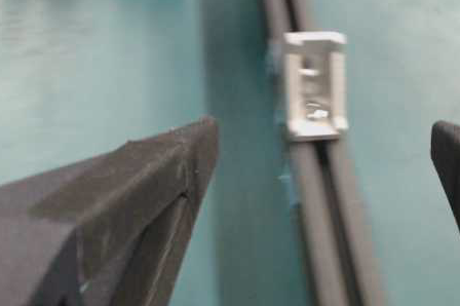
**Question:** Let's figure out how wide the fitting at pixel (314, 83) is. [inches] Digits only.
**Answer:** 0.9

